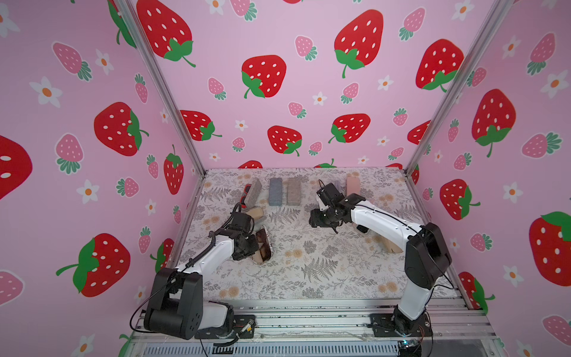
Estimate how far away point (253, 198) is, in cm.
105.1
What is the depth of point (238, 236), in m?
0.653
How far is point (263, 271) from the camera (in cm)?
88.4
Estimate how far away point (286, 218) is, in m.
1.040
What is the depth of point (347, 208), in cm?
62.4
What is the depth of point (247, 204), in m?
1.017
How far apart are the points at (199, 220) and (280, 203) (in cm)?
39.6
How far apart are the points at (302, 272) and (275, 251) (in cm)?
14.6
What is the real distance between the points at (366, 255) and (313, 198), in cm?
37.1
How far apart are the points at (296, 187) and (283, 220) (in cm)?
19.5
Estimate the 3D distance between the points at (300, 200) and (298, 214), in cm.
7.1
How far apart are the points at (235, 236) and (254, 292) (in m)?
0.323
